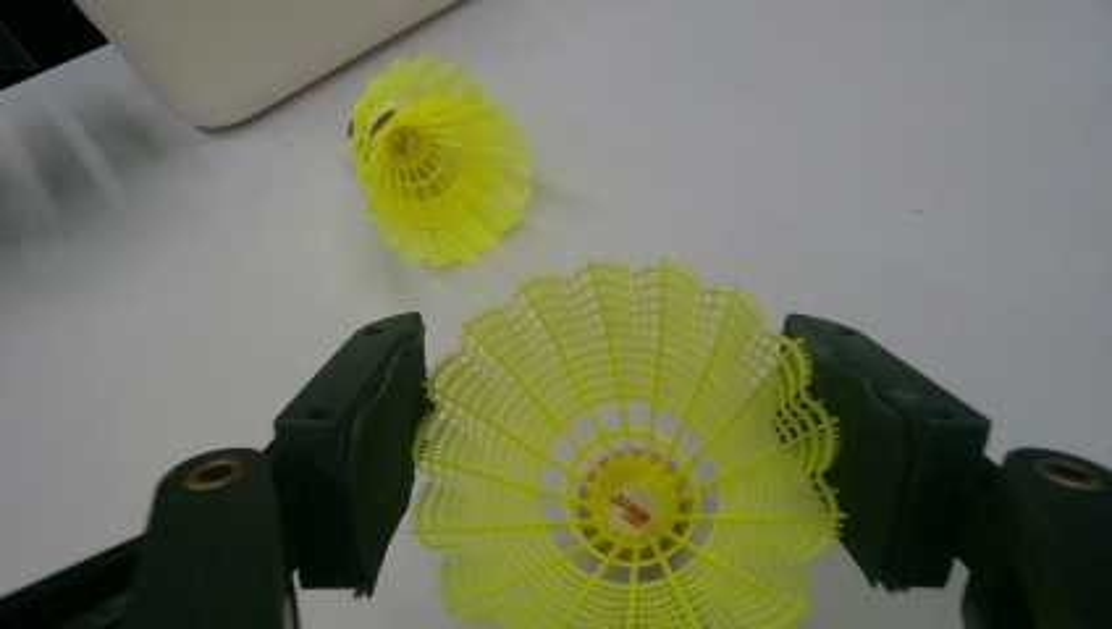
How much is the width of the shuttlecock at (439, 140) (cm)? 6.3 cm.
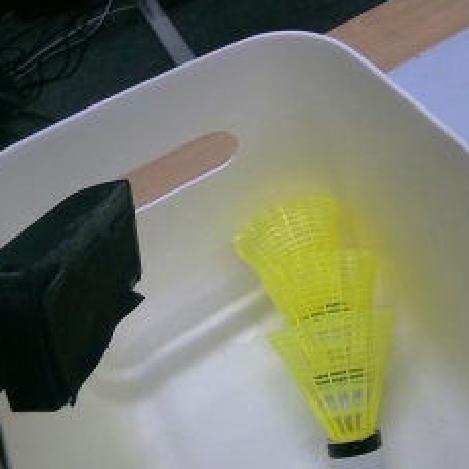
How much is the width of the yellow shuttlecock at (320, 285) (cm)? 3.0 cm.
